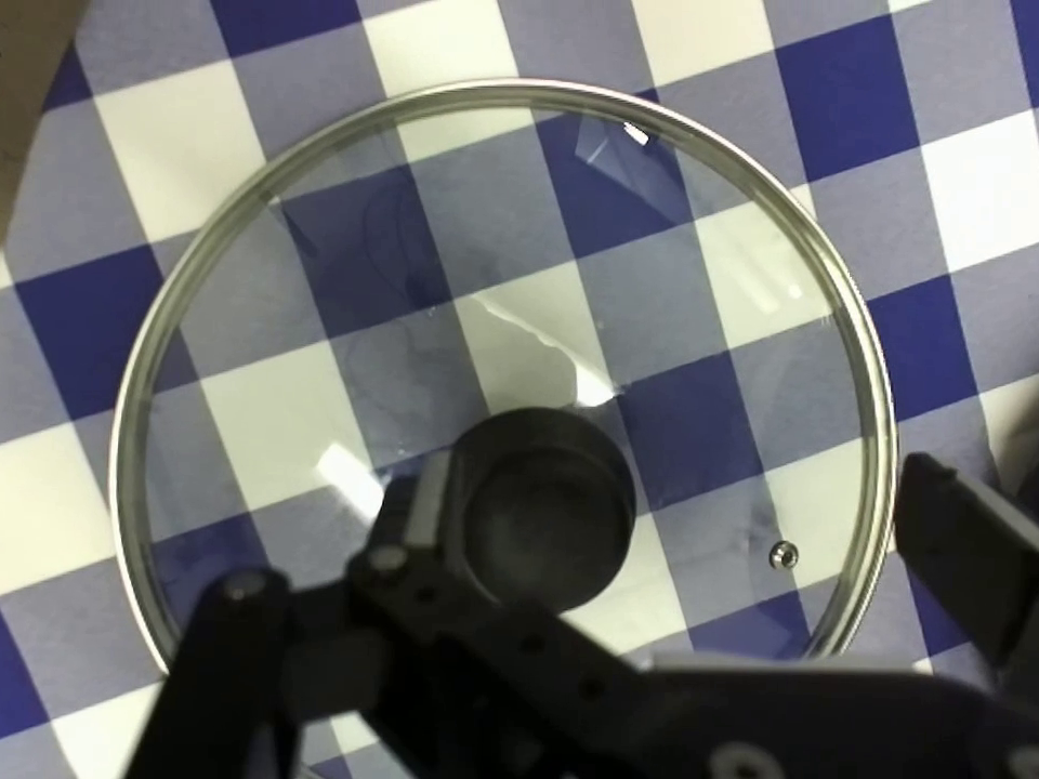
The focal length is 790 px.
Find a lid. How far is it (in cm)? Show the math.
Location: (513, 247)
Edges: (124, 376), (883, 364)
Size in pixels = √((883 - 124)² + (376 - 364)²) = 759 px
Actual size ≈ 24.0 cm
Depth = focal length × actual size / size in pixels = 790 × 24.0 / 759 = 25.0 cm
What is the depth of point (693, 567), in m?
0.271
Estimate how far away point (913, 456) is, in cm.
15.6
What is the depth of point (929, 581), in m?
0.149
